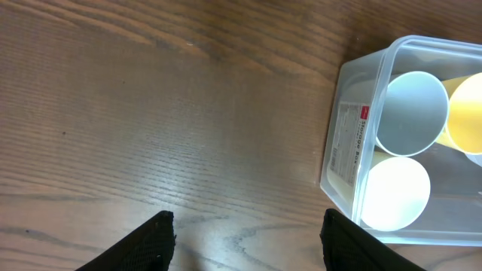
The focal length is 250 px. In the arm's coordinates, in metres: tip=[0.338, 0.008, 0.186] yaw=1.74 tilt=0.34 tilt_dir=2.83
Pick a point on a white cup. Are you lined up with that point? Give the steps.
White cup: at (397, 192)
Going straight down, the gripper lands at: (215, 138)
Gap right in the image ≈ 0.167 m
Gap up in the image ≈ -0.040 m
Image right, in the arm's axes = (cos(yaw), sin(yaw)) = (cos(1.74), sin(1.74)) = (-0.168, 0.986)
Image up, in the arm's axes = (-sin(yaw), cos(yaw)) = (-0.986, -0.168)
Move = gap right × image right + gap up × image up = 0.167 × (-0.168, 0.986) + (-0.040) × (-0.986, -0.168) = (0.011, 0.171) m
New position = tip + move = (0.338, 0.008) + (0.011, 0.171) = (0.349, 0.179) m
Length of the move = √(0.011² + 0.171²) = 0.171 m
Lined up (within 0.02 m)? 0.171 ≥ 0.02, so no
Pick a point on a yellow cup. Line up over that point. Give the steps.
Yellow cup: at (461, 138)
Going straight down, the gripper lands at: (215, 138)
Gap right in the image ≈ 0.233 m
Gap up in the image ≈ 0.011 m
Image right, in the arm's axes = (cos(yaw), sin(yaw)) = (cos(1.74), sin(1.74)) = (-0.168, 0.986)
Image up, in the arm's axes = (-sin(yaw), cos(yaw)) = (-0.986, -0.168)
Move = gap right × image right + gap up × image up = 0.233 × (-0.168, 0.986) + 0.011 × (-0.986, -0.168) = (-0.050, 0.228) m
New position = tip + move = (0.338, 0.008) + (-0.050, 0.228) = (0.288, 0.236) m
Length of the move = √((-0.050)² + 0.228²) = 0.233 m
Lined up before the move (within 0.02 m)? 0.233 ≥ 0.02, so no
